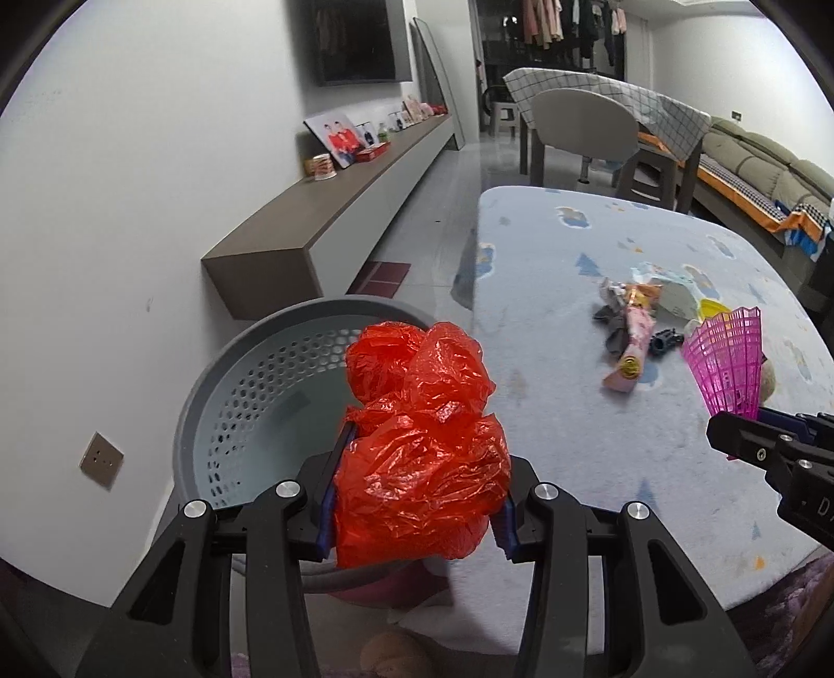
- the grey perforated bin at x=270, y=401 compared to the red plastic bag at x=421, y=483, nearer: red plastic bag
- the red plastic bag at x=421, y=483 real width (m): 0.044
